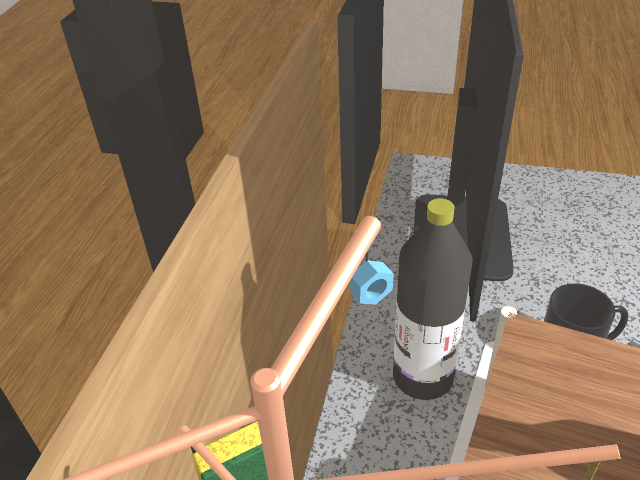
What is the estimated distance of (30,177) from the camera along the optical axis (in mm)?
2809

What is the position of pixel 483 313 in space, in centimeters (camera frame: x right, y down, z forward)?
(25.9, 11.7, 101.5)

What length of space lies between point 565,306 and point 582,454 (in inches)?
25.54

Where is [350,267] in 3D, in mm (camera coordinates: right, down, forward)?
(18, 16, 378)

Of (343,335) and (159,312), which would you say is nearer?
(159,312)

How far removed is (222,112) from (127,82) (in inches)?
57.21

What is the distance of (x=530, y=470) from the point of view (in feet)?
2.10

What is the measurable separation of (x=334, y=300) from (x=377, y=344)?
0.63 m

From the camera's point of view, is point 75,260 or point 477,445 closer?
point 477,445

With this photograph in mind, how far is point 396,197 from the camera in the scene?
1250 millimetres

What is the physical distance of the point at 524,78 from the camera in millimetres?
3302

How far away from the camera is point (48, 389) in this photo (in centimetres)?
194.8

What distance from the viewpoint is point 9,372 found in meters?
2.00

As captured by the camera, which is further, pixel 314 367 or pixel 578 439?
pixel 314 367

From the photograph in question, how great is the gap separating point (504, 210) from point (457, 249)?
48.8cm

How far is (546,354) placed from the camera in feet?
2.46

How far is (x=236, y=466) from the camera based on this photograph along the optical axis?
0.51 meters
